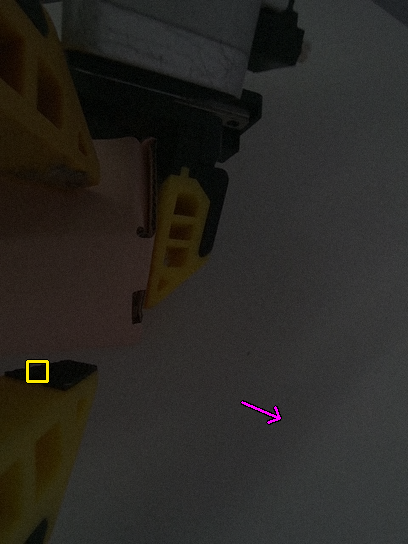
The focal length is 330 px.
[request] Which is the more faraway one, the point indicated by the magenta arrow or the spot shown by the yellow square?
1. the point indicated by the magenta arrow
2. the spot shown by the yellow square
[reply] 1
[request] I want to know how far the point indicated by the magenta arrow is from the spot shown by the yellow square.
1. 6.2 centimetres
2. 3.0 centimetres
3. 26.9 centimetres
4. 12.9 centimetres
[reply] 4
